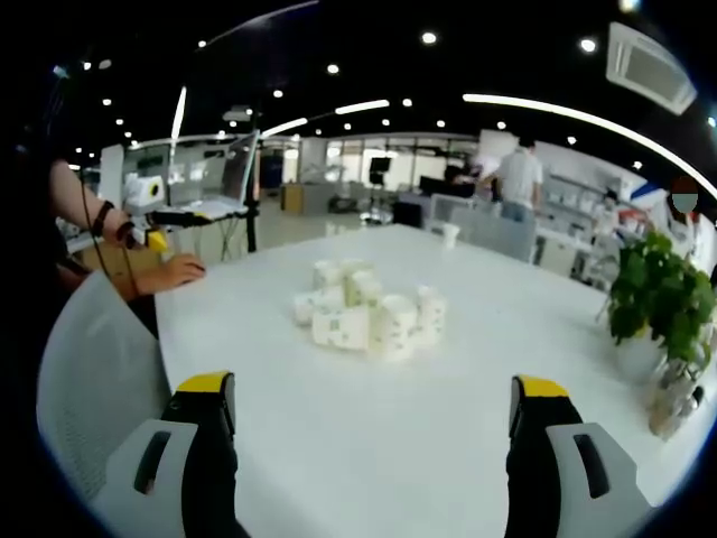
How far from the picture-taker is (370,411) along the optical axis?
257 mm

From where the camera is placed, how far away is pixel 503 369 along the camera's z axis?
0.330 meters

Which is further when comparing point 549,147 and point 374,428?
point 549,147

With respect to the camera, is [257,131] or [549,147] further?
[549,147]

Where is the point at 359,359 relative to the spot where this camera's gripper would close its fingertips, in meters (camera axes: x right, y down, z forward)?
(-0.029, 0.074, 0.217)

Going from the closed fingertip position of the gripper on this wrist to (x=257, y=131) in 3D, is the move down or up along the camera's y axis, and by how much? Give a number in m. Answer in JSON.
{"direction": "up", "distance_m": 0.475}

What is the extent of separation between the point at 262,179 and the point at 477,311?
6105 millimetres

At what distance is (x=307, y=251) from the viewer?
0.782 m

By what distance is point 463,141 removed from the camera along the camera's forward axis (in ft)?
15.474

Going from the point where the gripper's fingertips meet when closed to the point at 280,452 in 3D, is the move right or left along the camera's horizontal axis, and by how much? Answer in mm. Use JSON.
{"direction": "left", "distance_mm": 107}

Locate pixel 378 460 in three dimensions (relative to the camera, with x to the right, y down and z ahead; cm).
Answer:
(0.8, 19.6, 19.4)

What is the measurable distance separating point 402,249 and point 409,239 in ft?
0.617

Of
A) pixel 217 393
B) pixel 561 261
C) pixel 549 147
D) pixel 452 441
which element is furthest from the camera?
pixel 549 147

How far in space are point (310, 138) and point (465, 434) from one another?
6.472 metres

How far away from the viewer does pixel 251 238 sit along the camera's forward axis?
83.6 centimetres

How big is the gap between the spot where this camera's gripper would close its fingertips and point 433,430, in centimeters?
17.9

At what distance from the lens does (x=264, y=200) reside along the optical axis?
5.439m

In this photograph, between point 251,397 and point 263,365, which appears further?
point 263,365

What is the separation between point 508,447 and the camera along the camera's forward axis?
7.66 inches

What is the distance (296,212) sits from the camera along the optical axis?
512.1 centimetres

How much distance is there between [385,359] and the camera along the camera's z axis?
1.146 feet

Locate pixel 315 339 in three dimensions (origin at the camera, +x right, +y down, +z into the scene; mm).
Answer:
(-84, 100, 349)

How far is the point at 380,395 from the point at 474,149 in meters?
5.837

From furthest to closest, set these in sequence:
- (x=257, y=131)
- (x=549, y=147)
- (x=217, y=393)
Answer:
1. (x=549, y=147)
2. (x=257, y=131)
3. (x=217, y=393)

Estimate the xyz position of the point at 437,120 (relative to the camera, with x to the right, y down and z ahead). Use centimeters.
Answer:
(155.4, -355.6, 456.0)

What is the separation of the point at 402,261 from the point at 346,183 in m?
5.280

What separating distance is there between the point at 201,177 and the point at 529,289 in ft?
20.156
